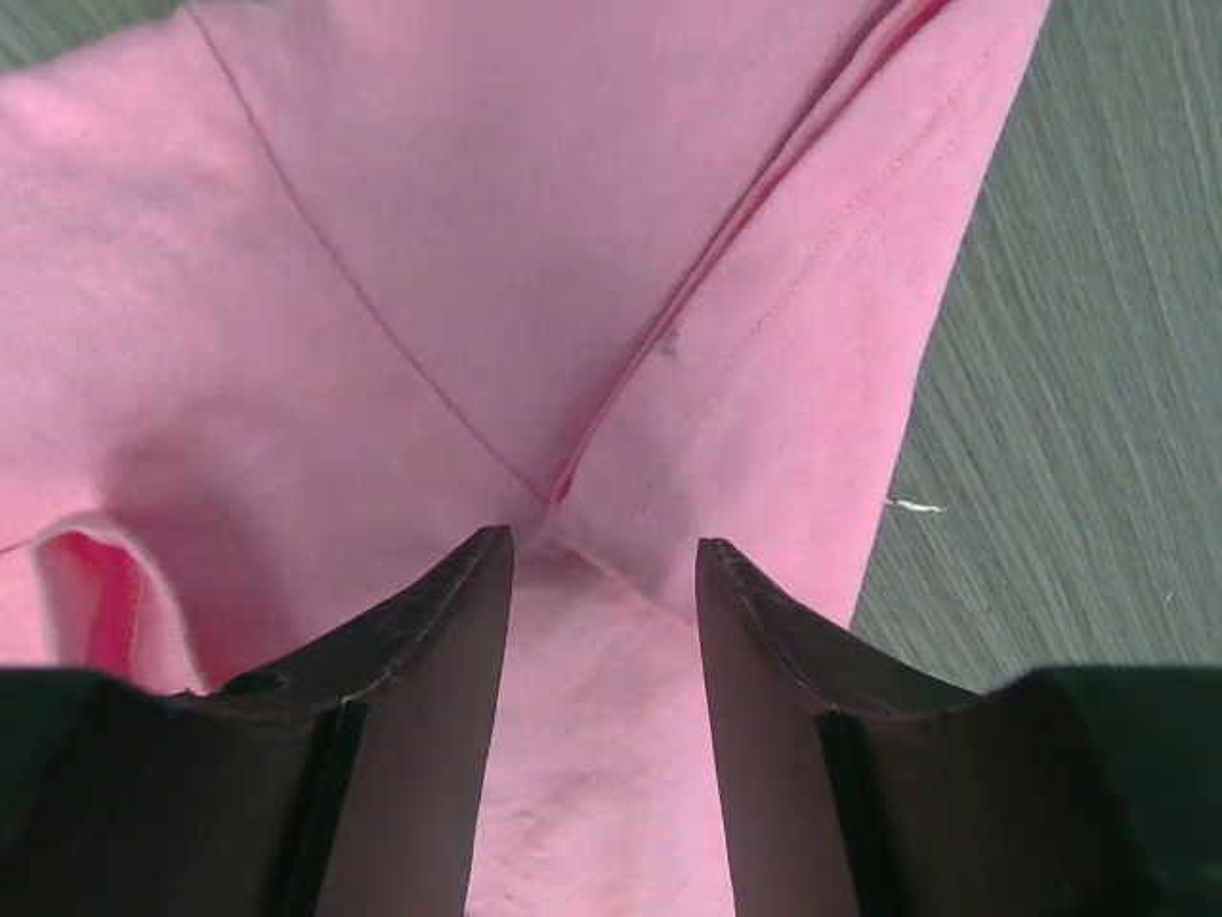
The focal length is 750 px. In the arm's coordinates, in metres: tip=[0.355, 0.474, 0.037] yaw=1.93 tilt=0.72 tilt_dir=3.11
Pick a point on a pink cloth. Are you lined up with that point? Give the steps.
Pink cloth: pixel (375, 277)
Where the gripper would land, going straight down: (593, 540)
Error right in the picture ≈ -0.039 m
Error up in the picture ≈ 0.052 m
Picture right, in the arm's axes = (cos(yaw), sin(yaw)) = (cos(1.93), sin(1.93)) = (-0.352, 0.936)
Picture up, in the arm's axes = (-sin(yaw), cos(yaw)) = (-0.936, -0.352)
Move = error right × picture right + error up × picture up = -0.039 × (-0.352, 0.936) + 0.052 × (-0.936, -0.352) = (-0.035, -0.055) m
New position = tip + move = (0.355, 0.474) + (-0.035, -0.055) = (0.320, 0.419) m
Length of the move = √((-0.035)² + (-0.055)²) = 0.065 m
Lined up (within 0.02 m)? 0.065 ≥ 0.02, so no
